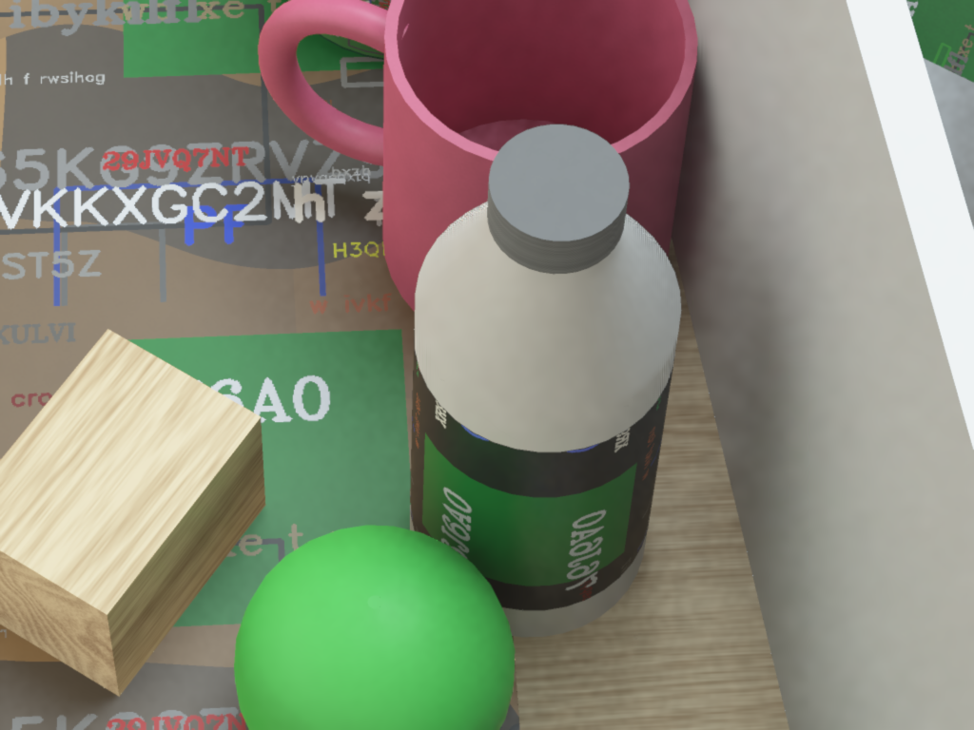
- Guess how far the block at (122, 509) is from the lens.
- 31.3 inches.
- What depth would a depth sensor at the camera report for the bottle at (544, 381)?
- 28.7 inches.
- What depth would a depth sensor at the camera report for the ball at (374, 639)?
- 29.8 inches.
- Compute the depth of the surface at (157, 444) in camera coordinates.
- 31.6 inches.
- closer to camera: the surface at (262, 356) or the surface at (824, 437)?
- The surface at (824, 437).
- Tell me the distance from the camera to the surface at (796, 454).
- 30.2 inches.
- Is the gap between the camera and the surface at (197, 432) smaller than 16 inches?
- No.
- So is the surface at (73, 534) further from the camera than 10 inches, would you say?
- Yes.
